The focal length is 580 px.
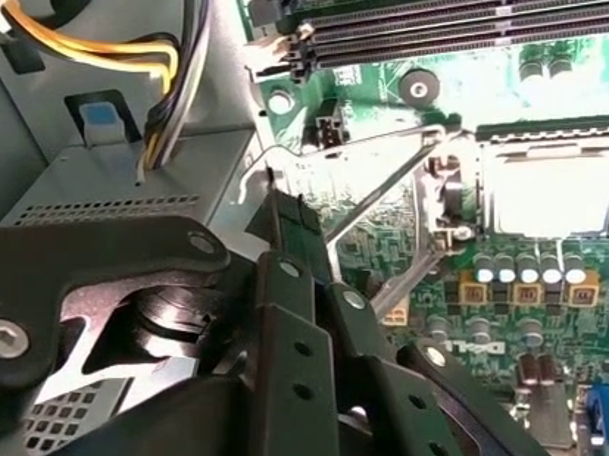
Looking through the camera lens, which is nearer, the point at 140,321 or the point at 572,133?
the point at 140,321

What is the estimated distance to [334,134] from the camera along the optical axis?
0.613 ft

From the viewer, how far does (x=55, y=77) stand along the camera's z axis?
0.215m

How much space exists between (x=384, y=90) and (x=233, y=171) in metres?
0.054

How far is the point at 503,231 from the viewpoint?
201 mm

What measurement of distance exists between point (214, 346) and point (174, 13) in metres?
0.126

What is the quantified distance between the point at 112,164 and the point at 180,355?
0.420ft

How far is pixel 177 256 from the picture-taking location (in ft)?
0.339

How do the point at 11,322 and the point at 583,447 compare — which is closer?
the point at 11,322

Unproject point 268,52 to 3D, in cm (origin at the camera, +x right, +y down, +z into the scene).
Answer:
(-1.0, -4.8, 16.3)

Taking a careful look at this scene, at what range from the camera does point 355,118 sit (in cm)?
19.2

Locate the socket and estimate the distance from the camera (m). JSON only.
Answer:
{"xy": [552, 187], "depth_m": 0.186}

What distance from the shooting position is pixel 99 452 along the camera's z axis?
6.3cm

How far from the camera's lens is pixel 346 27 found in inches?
6.62

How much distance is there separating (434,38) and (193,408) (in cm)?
12.6

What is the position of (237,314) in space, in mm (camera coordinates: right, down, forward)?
(-13, 17, 115)

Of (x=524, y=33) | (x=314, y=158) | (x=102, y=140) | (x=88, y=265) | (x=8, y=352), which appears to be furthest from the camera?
(x=102, y=140)

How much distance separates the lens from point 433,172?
0.195m
